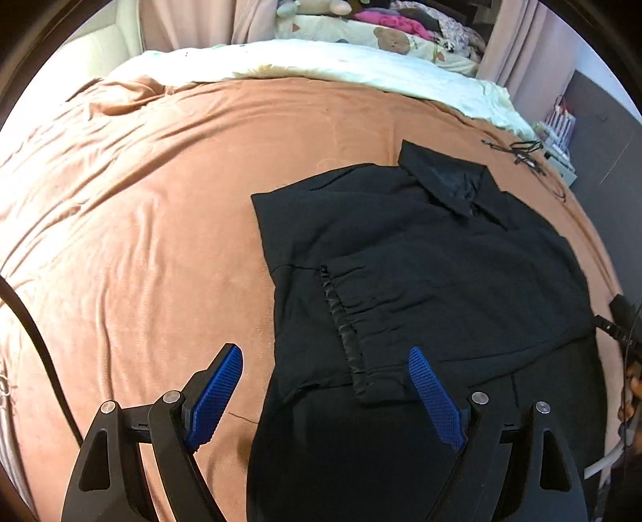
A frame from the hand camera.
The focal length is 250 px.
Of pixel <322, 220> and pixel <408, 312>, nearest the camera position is pixel <408, 312>.
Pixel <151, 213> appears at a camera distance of 8.9 in.
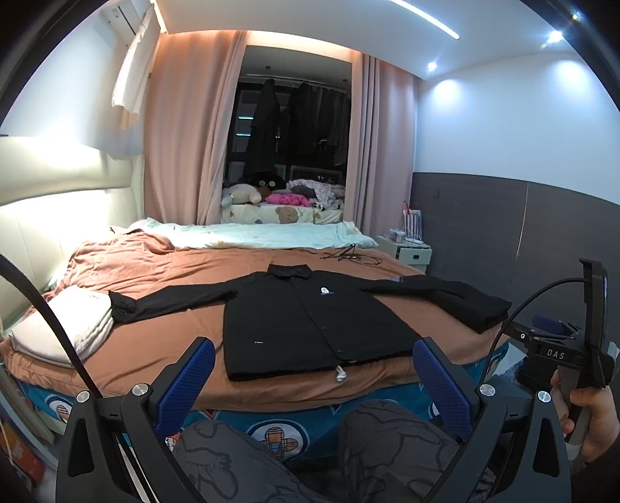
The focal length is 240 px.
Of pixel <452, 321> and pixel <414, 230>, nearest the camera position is pixel <452, 321>.
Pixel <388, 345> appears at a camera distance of 20.2 in.
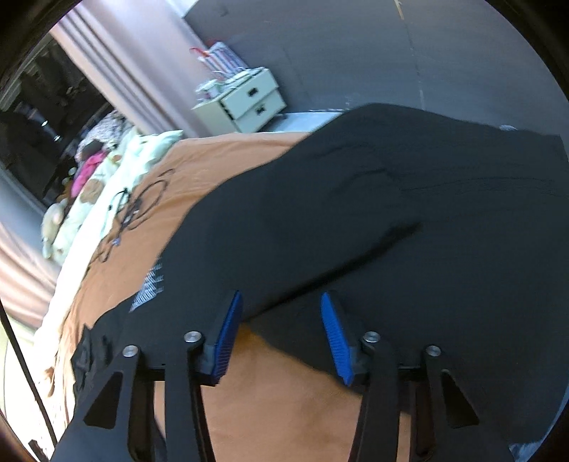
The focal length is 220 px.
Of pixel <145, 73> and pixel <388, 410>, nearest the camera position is pixel <388, 410>.
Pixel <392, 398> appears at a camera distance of 1.9 in.
